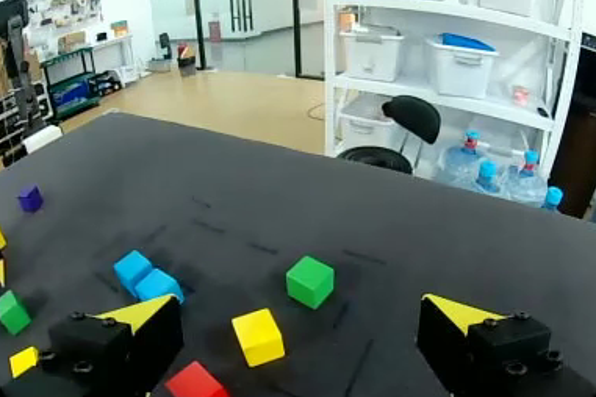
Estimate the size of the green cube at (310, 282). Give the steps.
Physical span ≈ 4.2 cm
Edge pixels: (287, 271), (331, 292)
Apparent span = √((331 − 287)² + (292 − 271)²) = 49 px
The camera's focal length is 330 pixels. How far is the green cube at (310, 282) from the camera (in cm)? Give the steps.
Depth = focal length × physical span / apparent span = 330 × 4.2 / 49 = 28.3 cm
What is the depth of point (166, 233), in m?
0.36
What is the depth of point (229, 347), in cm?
23.9
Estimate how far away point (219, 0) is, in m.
3.45
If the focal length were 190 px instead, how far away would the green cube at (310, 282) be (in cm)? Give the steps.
Depth = focal length × physical span / apparent span = 190 × 4.2 / 49 = 16.3 cm
